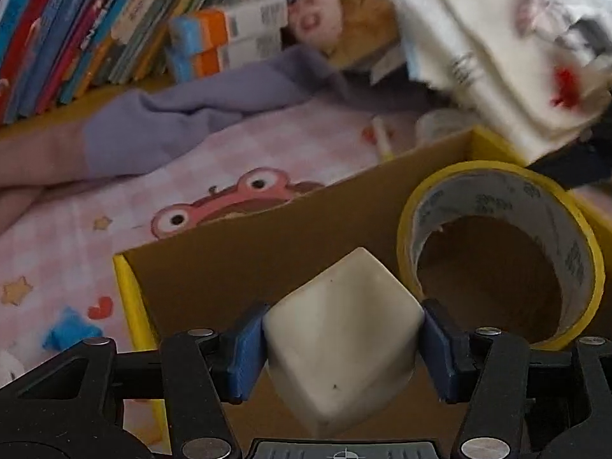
<question>If this image were mirrored left-to-right, would the bookshelf at <92, 37> then be to the right or left of the white block at <343, 339>?</question>
<answer>Right</answer>
<question>If someone pokes the left side of the bookshelf at <92, 37> from the camera's perspective, does it slide farther or closer with respect to the white block at <343, 339>?</question>
<answer>Closer</answer>
<question>Would a stick that only spans the distance from the camera to the bookshelf at <92, 37> be long enough to touch the white block at <343, 339> from the camera?</question>
<answer>Yes</answer>
